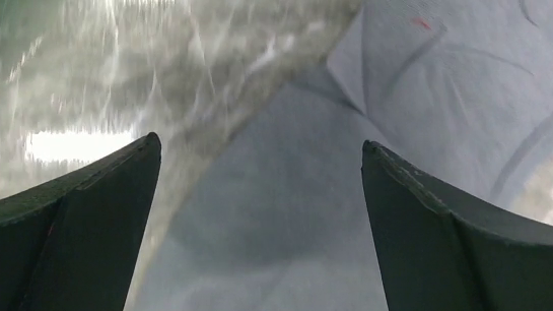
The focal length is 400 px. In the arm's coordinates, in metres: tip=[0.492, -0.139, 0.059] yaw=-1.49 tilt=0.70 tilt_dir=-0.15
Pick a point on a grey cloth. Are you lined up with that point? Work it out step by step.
Grey cloth: at (465, 66)
Spot straight below the gripper: (247, 119)
Offset right in the image ≈ 0.111 m
Offset up in the image ≈ 0.024 m
Image right, in the arm's axes = (cos(yaw), sin(yaw)) = (cos(-1.49), sin(-1.49)) = (0.081, -0.997)
Image up, in the arm's axes = (-sin(yaw), cos(yaw)) = (0.997, 0.081)
Move = offset right · image right + offset up · image up = 0.111 · (0.081, -0.997) + 0.024 · (0.997, 0.081) = (0.033, -0.109) m
Goal = tip + move = (0.492, -0.139) + (0.033, -0.109) = (0.525, -0.248) m
Length of the move = √(0.033² + (-0.109)²) = 0.114 m
Lined up (within 0.02 m)? 0.114 ≥ 0.02, so no
